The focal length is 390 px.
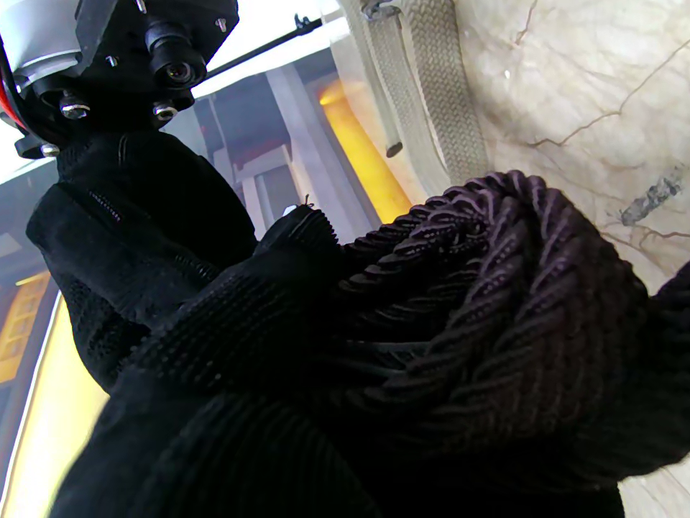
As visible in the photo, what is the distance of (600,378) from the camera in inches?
2.67

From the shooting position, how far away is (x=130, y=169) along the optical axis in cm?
14.3

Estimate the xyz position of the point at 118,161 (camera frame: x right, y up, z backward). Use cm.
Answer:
(-8.0, 3.4, -14.3)

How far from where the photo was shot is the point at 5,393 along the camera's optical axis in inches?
22.99

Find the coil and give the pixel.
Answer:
(506, 288)

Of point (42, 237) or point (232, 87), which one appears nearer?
point (42, 237)

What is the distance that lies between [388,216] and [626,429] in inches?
23.43

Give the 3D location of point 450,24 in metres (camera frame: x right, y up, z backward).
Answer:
(0.072, 0.158, -0.268)

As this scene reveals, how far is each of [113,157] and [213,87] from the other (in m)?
0.952

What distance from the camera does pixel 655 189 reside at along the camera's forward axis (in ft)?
0.528

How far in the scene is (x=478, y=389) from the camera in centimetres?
7.0

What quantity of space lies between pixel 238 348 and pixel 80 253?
80 millimetres

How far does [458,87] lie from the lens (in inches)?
11.34

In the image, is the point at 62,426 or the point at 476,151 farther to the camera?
the point at 62,426

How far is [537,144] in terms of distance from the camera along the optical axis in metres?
0.233

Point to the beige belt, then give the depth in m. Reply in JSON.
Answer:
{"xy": [434, 94], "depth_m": 0.289}

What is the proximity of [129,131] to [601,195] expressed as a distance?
0.220 meters

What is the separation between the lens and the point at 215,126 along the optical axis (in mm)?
923

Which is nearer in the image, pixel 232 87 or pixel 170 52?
pixel 170 52
